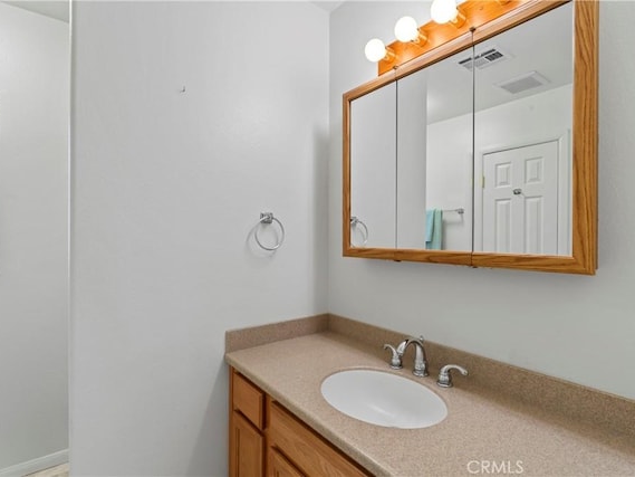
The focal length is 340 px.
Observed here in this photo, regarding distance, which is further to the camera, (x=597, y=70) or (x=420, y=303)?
(x=420, y=303)

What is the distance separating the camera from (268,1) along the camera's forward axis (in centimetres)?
164

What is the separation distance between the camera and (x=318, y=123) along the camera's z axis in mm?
1799

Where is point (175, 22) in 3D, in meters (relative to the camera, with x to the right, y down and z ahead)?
(-0.57, -0.87, 1.40)

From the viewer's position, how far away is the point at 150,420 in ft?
4.46

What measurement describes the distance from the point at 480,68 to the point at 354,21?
2.77ft

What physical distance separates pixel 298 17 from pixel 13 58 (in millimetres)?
1520

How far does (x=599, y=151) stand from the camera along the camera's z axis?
34.9 inches

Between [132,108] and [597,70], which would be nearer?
[597,70]

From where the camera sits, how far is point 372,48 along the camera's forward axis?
1424mm

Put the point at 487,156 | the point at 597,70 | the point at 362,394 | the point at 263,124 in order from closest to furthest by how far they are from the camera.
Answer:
the point at 597,70 < the point at 487,156 < the point at 362,394 < the point at 263,124

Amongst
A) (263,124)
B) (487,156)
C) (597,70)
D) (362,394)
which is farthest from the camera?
(263,124)

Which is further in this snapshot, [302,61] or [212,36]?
[302,61]

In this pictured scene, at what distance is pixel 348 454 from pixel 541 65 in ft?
3.91

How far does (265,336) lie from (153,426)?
1.78 feet

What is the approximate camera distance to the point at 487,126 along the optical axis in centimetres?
109

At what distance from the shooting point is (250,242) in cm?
158

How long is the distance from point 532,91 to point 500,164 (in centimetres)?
22

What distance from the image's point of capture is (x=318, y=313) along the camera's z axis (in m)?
1.82

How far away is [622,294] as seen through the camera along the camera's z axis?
85cm

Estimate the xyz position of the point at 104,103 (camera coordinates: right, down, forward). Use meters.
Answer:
(-0.77, -0.49, 1.27)

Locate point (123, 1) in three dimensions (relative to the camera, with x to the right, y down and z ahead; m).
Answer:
(-0.72, -0.88, 1.30)

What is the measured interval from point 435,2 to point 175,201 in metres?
1.20
